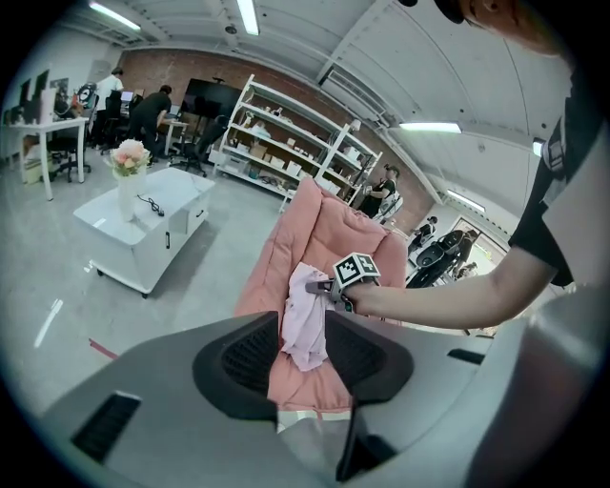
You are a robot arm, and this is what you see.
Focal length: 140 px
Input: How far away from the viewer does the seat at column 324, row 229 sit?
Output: 0.65 metres
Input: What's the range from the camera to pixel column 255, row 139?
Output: 2.45 metres
